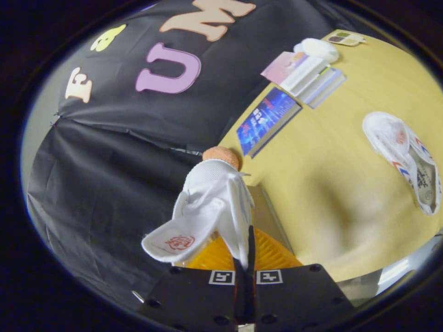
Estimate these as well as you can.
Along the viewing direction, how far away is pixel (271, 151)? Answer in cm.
Around 46.2 centimetres.

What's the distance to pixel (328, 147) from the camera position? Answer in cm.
Around 28.5 centimetres.

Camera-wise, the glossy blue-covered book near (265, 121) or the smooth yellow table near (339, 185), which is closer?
The smooth yellow table.

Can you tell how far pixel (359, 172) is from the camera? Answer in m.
Around 0.206 metres.

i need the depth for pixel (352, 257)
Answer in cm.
Around 15.1 centimetres.

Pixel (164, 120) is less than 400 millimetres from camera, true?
No.

